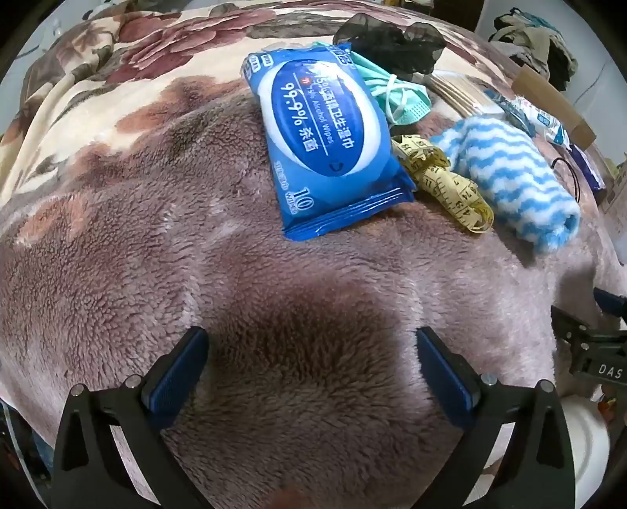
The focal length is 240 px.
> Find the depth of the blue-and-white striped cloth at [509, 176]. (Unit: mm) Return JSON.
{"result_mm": 104}
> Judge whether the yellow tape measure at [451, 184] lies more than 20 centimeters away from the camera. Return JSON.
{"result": false}
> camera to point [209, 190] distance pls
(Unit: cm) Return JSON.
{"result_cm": 12.4}
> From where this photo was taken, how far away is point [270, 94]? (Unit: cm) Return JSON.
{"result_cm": 9.6}
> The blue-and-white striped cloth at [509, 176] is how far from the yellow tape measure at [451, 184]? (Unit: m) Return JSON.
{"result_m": 0.046}
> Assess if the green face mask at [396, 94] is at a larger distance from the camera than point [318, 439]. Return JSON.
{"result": true}
